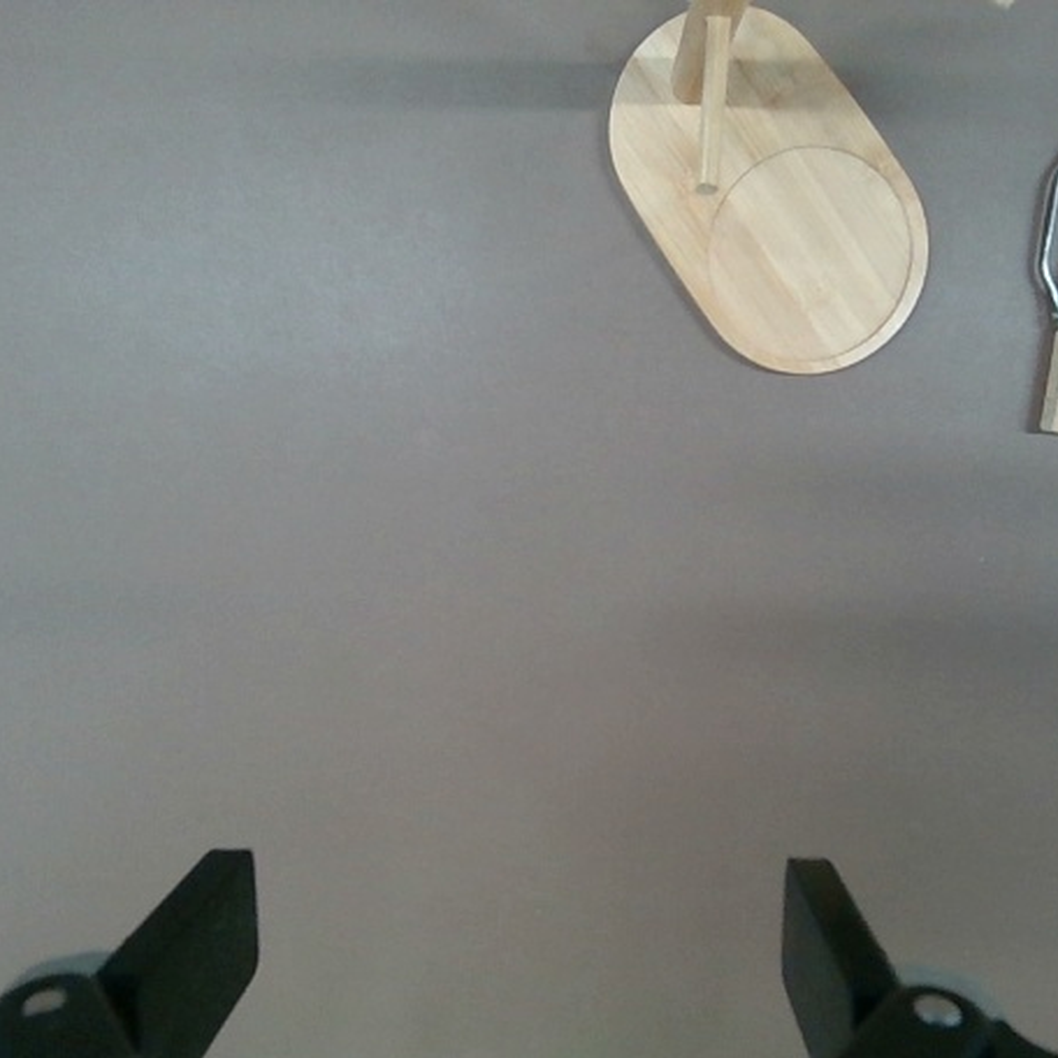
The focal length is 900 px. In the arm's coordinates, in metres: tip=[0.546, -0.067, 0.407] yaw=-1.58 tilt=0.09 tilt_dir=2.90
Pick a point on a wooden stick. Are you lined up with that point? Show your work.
Wooden stick: at (718, 45)
Spot straight below the gripper: (575, 549)
Gap right in the picture ≈ 0.069 m
Gap up in the picture ≈ 0.240 m
Picture right, in the arm's axes = (cos(yaw), sin(yaw)) = (cos(-1.58), sin(-1.58)) = (-0.009, -1.000)
Picture up, in the arm's axes = (-sin(yaw), cos(yaw)) = (1.000, -0.009)
Move = gap right × picture right + gap up × picture up = 0.069 × (-0.009, -1.000) + 0.240 × (1.000, -0.009) = (0.239, -0.071) m
Target = tip + move = (0.546, -0.067) + (0.239, -0.071) = (0.785, -0.138) m
Distance to move = √(0.239² + (-0.071)²) = 0.249 m
Lined up (within 0.02 m)? 0.249 ≥ 0.02, so no
